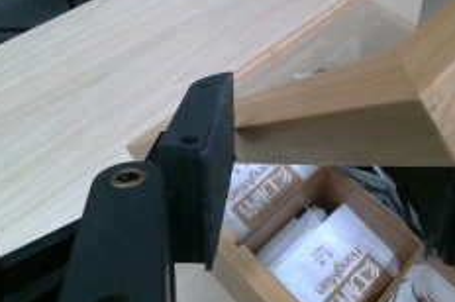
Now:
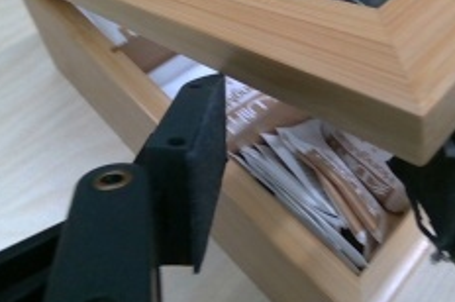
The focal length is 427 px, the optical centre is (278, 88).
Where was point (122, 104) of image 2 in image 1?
[244, 289]
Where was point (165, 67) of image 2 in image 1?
[274, 242]
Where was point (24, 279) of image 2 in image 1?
on the gripper
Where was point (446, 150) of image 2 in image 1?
on the gripper
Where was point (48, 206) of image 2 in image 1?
out of view
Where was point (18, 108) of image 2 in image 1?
hidden
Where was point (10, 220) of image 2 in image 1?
out of view
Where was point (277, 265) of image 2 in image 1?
out of view
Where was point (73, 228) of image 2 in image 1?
on the gripper
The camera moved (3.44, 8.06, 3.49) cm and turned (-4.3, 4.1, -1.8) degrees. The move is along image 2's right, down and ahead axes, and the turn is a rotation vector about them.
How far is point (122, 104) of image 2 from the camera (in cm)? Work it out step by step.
Same point in image 1: (244, 289)
Lens distortion: small
Corrected for the turn = (244, 289) rotated by (4.3, -4.1, 1.8) degrees = (209, 251)
Disparity in y = 251 - 104 = 147 px
Pixels from centre = 251 - 88 = 163 px
Depth = (focal length * move down - pixels from centre * move ahead) / disparity = (427 * 8.06 - 163 * 3.49) / 147 = (3441.62 - 568.87) / 147 = 2872.75 / 147 = 19.5 cm
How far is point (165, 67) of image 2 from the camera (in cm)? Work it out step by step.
Same point in image 1: (274, 242)
Lens distortion: small
Corrected for the turn = (274, 242) rotated by (4.3, -4.1, 1.8) degrees = (240, 206)
Disparity in y = 206 - 67 = 139 px
Pixels from centre = 206 - 88 = 118 px
Depth = (focal length * move down - pixels from centre * move ahead) / disparity = (427 * 8.06 - 118 * 3.49) / 139 = (3441.62 - 411.82) / 139 = 3029.8 / 139 = 21.8 cm
